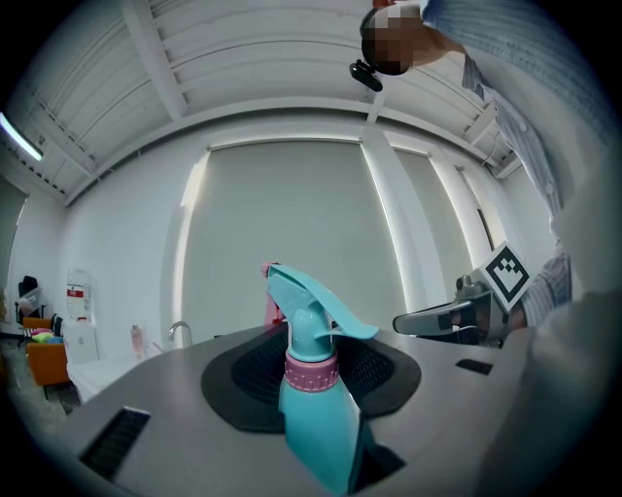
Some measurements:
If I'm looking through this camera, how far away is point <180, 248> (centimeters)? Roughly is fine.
85 cm.
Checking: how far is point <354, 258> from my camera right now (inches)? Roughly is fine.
39 in.
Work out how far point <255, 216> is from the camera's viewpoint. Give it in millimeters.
999 mm.
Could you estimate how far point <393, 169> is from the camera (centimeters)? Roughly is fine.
109 cm.
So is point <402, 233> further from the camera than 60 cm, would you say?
Yes.
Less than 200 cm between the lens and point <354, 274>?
Yes.
